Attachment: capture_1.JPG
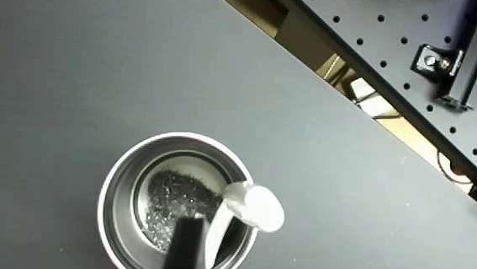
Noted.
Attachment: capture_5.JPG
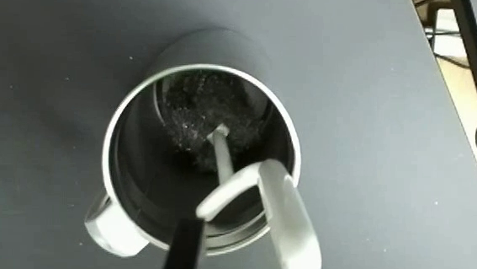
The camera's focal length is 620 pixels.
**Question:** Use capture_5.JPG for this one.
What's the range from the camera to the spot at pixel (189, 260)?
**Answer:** 132 mm

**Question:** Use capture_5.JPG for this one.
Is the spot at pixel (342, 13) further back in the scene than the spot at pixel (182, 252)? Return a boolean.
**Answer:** true

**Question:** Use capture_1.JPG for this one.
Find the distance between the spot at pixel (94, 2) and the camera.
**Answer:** 559 mm

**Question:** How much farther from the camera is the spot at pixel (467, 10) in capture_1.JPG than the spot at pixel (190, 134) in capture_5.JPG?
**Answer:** 127 mm

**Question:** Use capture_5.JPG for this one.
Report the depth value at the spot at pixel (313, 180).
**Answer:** 504 mm

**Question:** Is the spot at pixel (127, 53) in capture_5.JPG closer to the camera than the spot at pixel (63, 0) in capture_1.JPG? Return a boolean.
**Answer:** true

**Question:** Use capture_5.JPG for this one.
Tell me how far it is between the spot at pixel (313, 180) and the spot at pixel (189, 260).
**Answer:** 379 mm

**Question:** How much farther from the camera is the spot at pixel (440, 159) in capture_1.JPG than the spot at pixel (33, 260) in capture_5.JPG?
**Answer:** 123 mm

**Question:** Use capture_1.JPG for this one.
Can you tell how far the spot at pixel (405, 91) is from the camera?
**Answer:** 575 mm

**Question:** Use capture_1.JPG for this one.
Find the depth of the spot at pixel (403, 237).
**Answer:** 564 mm

